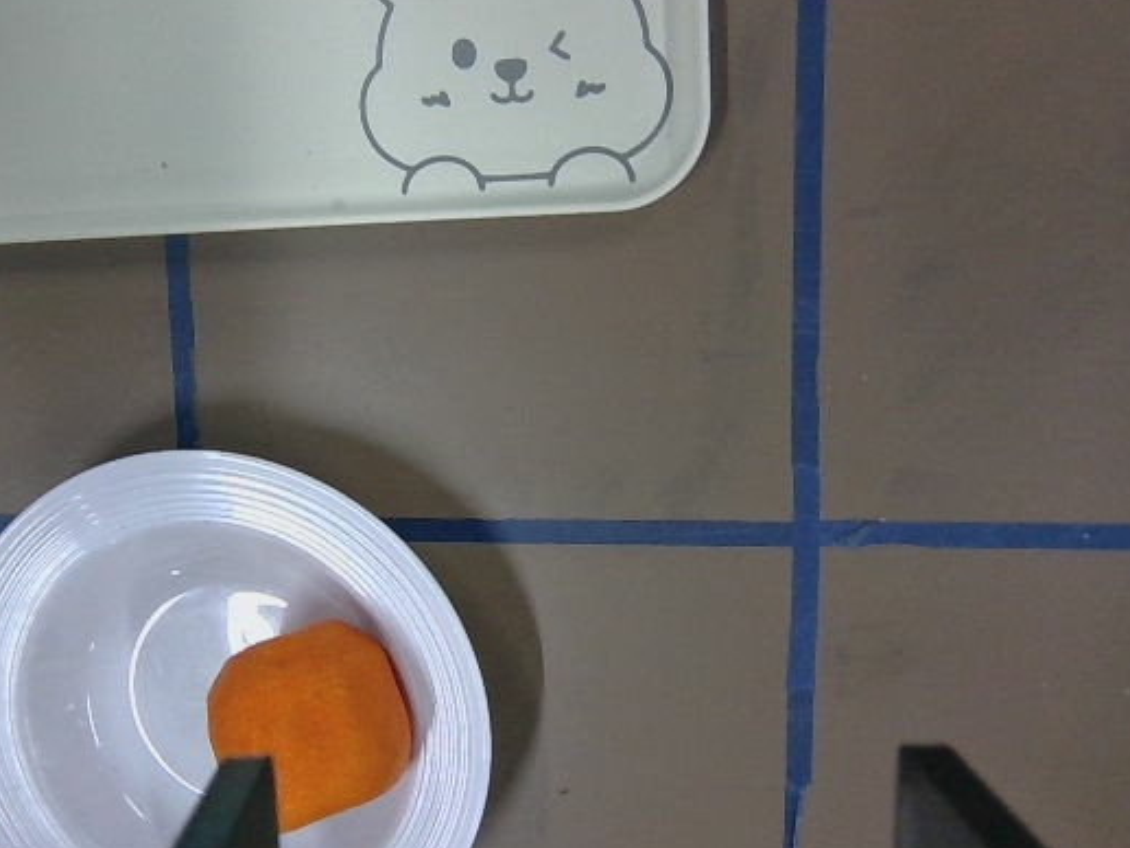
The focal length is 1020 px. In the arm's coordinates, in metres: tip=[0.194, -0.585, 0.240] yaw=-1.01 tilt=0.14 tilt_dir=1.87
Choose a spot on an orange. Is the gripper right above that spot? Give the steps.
Orange: at (309, 700)
Spot straight below the gripper: (618, 506)
Offset right in the picture ≈ -0.109 m
Offset up in the picture ≈ -0.061 m
Picture right, in the arm's axes = (cos(yaw), sin(yaw)) = (cos(-1.01), sin(-1.01)) = (0.532, -0.847)
Picture up, in the arm's axes = (-sin(yaw), cos(yaw)) = (0.847, 0.532)
Move = offset right × picture right + offset up × picture up = -0.109 × (0.532, -0.847) + (-0.061) × (0.847, 0.532) = (-0.110, 0.060) m
Target = tip + move = (0.194, -0.585) + (-0.110, 0.060) = (0.084, -0.525) m
Distance to move = √((-0.110)² + 0.060²) = 0.125 m
Lined up (within 0.02 m)? 0.125 ≥ 0.02, so no
